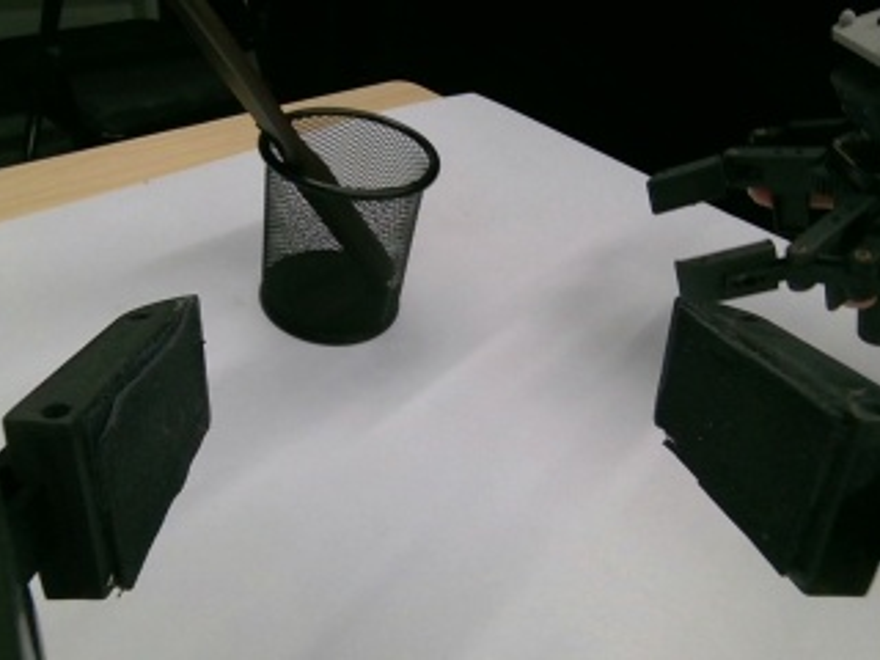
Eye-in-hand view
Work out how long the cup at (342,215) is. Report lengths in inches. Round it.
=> About 5 in.
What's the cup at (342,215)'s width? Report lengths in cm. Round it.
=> About 7 cm.
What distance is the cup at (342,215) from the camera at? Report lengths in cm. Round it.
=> About 28 cm.
